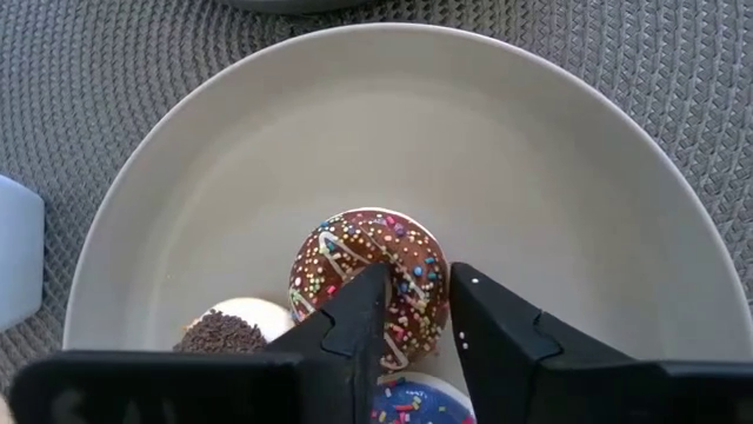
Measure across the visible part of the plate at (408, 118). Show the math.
Actual span ≈ 17.2 cm
Edges: (113, 184), (693, 193)
Apparent span = √((693 - 113)² + (193 - 184)²) = 580 px
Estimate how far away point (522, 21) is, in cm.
13.1
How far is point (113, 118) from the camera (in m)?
0.161
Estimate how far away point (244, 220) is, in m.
0.138
